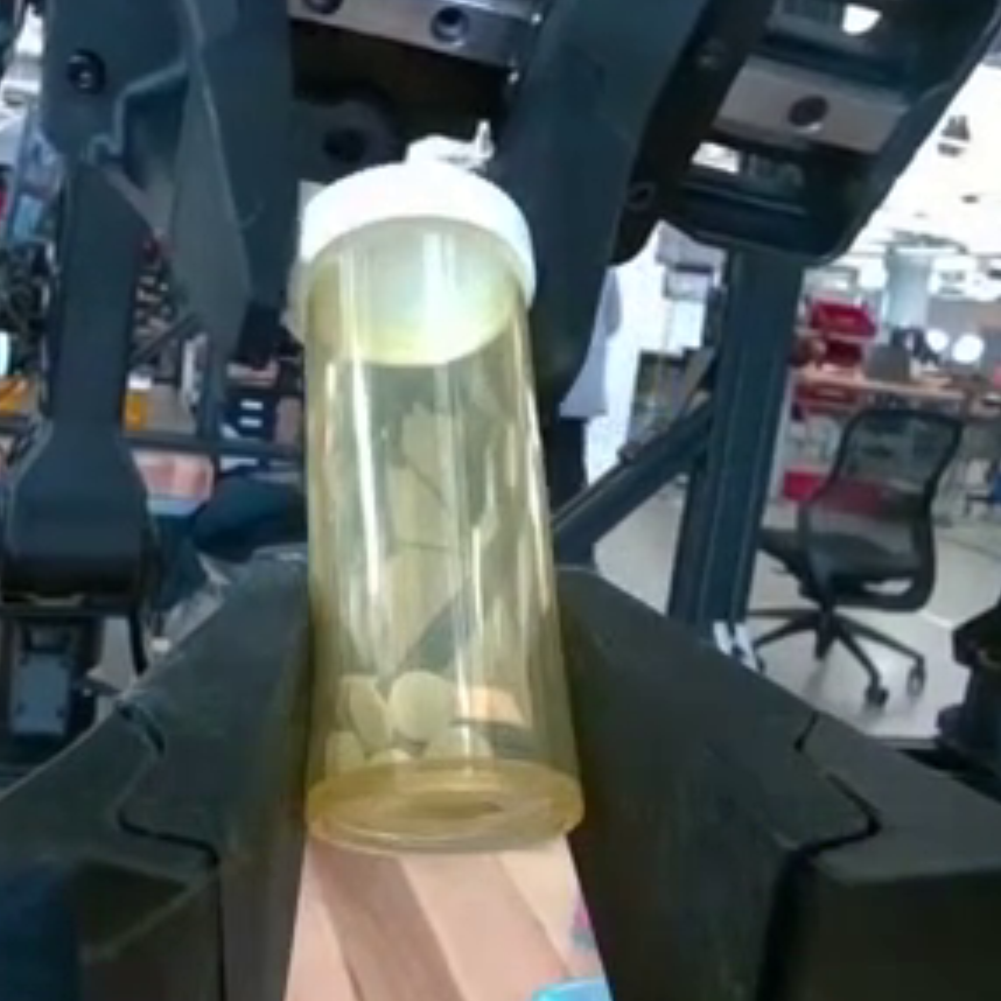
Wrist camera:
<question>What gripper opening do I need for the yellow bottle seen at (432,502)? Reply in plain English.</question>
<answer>Roughly 2.2 centimetres.</answer>
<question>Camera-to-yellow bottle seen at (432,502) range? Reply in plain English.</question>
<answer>Approximately 9.9 centimetres.</answer>
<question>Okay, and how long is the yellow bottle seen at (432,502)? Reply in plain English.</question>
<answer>I make the yellow bottle seen at (432,502) about 6.9 centimetres.</answer>
